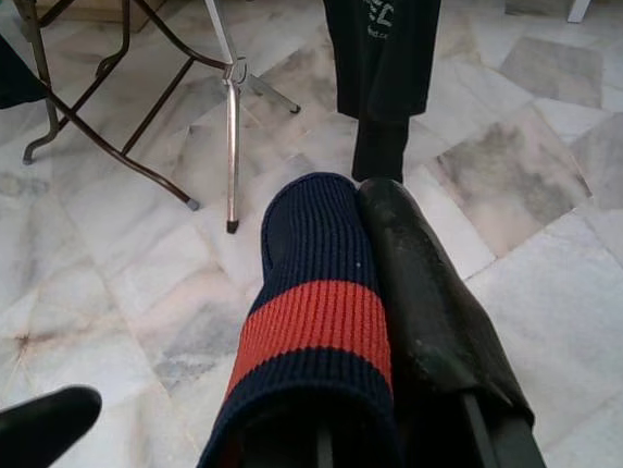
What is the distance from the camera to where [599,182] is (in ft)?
3.367

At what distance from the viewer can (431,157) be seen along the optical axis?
3.677 ft

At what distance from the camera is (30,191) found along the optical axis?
1.213m

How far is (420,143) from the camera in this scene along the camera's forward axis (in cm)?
115.0

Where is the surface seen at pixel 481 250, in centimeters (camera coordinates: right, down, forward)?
(36.8, 3.7, 96.3)

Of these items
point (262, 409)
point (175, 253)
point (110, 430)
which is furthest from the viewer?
point (175, 253)

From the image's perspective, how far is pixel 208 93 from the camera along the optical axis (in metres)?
1.354

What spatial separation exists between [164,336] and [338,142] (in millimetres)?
657

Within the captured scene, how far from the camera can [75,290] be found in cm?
102.5

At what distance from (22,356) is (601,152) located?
55.94 inches

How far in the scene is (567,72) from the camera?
122.9cm

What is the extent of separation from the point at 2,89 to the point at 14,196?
73.5cm

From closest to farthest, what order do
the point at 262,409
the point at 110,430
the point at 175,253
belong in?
the point at 262,409
the point at 110,430
the point at 175,253

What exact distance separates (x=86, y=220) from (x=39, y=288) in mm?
205

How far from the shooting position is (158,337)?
3.084ft

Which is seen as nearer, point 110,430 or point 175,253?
point 110,430

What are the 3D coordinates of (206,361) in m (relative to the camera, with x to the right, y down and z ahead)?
(-0.219, 0.265, 0.902)

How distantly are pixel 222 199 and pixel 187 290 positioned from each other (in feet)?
0.836

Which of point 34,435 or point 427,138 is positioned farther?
point 427,138

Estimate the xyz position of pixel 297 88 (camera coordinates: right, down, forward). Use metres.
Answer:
(-0.043, -0.435, 1.319)

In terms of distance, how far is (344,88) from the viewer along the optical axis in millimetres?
952

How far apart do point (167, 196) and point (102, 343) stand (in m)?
0.400
